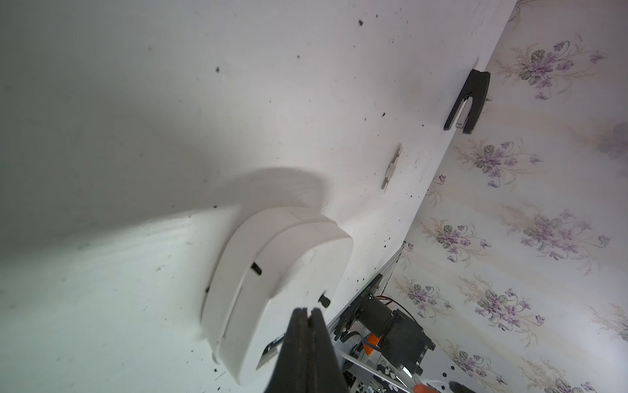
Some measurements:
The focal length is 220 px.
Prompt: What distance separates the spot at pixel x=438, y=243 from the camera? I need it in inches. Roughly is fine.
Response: around 28 in

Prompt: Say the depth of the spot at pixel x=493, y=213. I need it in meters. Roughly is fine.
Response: around 0.61 m

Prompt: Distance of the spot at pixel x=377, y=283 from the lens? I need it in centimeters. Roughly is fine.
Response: around 56 cm

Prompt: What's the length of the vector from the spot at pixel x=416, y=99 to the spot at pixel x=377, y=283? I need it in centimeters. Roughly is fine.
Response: around 45 cm

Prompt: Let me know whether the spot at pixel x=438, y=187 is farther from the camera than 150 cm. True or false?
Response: false

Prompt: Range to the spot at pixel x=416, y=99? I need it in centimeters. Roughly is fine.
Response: around 24 cm

